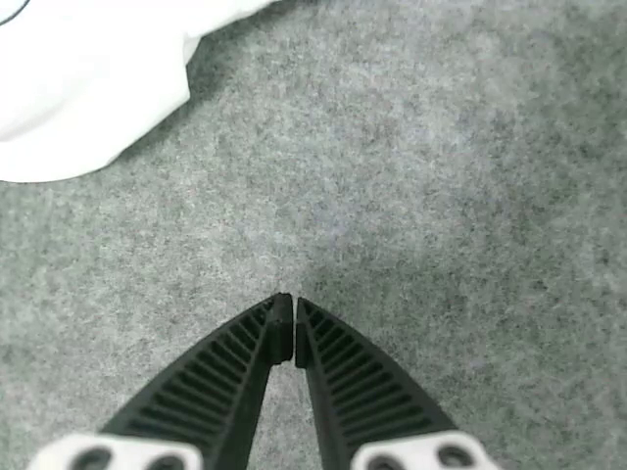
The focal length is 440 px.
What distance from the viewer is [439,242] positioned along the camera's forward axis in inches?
5.35

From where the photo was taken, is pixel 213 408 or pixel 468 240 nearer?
pixel 213 408

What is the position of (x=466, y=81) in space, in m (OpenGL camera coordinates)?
(0.045, 0.048, -0.140)

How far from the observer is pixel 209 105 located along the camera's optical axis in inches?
5.85

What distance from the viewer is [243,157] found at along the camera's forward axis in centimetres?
14.5

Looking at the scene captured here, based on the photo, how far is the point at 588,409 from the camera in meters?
0.13

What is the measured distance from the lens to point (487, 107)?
0.14 meters

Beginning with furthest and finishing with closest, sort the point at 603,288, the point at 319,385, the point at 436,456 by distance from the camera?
the point at 603,288 → the point at 319,385 → the point at 436,456

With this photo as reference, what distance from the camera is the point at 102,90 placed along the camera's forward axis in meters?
0.14

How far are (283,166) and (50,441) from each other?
0.12m

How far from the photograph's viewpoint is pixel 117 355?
0.471ft

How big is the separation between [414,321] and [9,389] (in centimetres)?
13.5

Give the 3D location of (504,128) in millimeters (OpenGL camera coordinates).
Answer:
(56, 33, -137)

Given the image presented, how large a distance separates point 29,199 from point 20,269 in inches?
0.96

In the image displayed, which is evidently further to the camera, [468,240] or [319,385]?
[468,240]

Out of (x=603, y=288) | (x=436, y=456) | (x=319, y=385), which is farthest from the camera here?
(x=603, y=288)

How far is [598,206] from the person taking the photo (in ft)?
0.43

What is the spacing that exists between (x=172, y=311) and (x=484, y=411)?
3.94 inches

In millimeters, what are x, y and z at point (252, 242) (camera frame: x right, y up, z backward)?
(-23, -2, -142)

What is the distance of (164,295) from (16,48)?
0.10 m

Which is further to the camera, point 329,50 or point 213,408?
point 329,50

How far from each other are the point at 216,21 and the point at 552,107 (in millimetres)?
109

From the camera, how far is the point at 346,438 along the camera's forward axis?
77 mm
